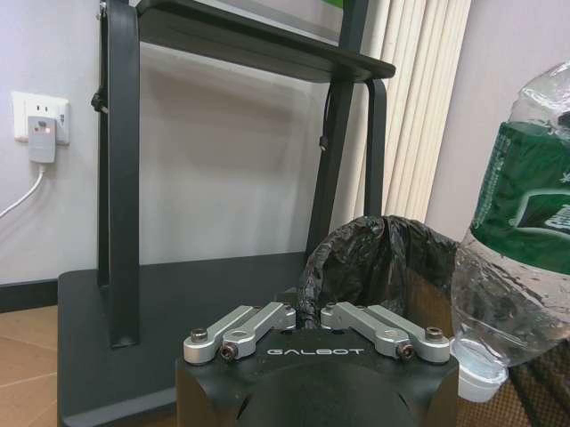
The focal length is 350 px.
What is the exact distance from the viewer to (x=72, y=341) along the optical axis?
1.703 ft

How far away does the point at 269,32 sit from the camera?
0.533 meters

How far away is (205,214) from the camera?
0.889 meters

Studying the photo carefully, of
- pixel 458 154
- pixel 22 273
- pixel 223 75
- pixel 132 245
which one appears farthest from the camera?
pixel 458 154

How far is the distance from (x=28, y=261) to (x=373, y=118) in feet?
2.507

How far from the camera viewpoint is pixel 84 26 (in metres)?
0.641

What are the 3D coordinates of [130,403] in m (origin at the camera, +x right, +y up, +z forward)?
(-0.195, -0.230, 0.434)

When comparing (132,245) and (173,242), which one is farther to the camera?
(173,242)

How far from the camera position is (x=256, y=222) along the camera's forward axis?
98.5cm

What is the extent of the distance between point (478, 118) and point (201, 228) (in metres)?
0.868

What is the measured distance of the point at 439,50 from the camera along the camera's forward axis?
983 mm

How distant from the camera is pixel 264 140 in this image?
922 mm

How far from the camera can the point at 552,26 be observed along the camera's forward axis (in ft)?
2.922

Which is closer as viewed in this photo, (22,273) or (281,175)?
(22,273)

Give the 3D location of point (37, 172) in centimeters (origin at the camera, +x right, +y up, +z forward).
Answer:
(-47.5, 9.1, 66.2)

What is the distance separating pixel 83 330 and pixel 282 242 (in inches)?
23.80

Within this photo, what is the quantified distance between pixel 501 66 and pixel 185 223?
976 mm

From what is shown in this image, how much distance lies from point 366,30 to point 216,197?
1.894 ft

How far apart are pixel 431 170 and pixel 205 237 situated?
0.734 meters

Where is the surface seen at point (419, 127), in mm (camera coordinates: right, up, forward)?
(388, 270, 1024)

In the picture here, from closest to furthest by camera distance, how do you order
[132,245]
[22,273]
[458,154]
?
[132,245] < [22,273] < [458,154]

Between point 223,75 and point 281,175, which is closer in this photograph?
point 223,75

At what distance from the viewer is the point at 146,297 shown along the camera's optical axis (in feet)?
2.200
